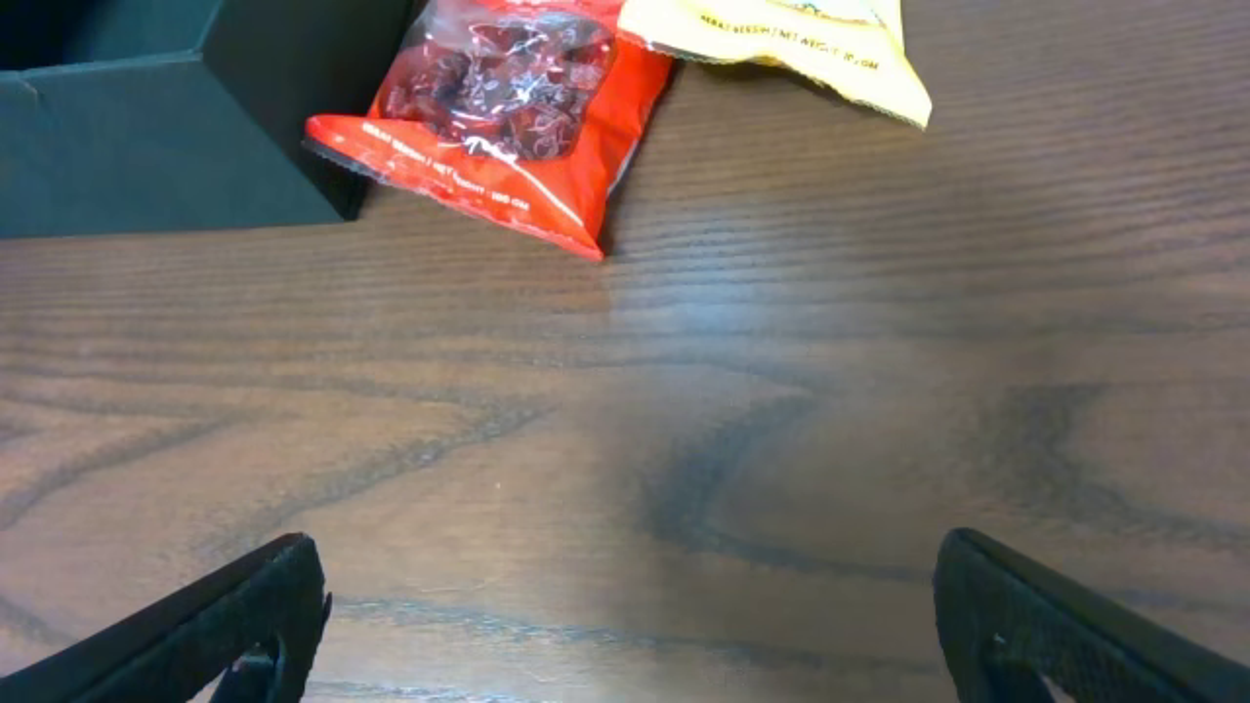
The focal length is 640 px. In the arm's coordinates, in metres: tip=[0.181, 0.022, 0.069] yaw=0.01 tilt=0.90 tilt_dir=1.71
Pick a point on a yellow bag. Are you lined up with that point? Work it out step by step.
Yellow bag: pixel (831, 38)
Spot straight below the gripper: (672, 616)
Error right in the image ~ 0.062 m
Error up in the image ~ 0.175 m
Image right, in the arm's axes = (cos(yaw), sin(yaw)) = (cos(0.01), sin(0.01)) = (1.000, 0.010)
Image up, in the arm's axes = (-sin(yaw), cos(yaw)) = (-0.010, 1.000)
Move = error right * image right + error up * image up = 0.062 * (1.000, 0.010) + 0.175 * (-0.010, 1.000) = (0.060, 0.176) m
Goal = tip + move = (0.181, 0.022) + (0.060, 0.176) = (0.241, 0.198) m
Length of the move = sqrt(0.060**2 + 0.176**2) = 0.186 m
Lined up (within 0.02 m)? 0.186 >= 0.02, so no
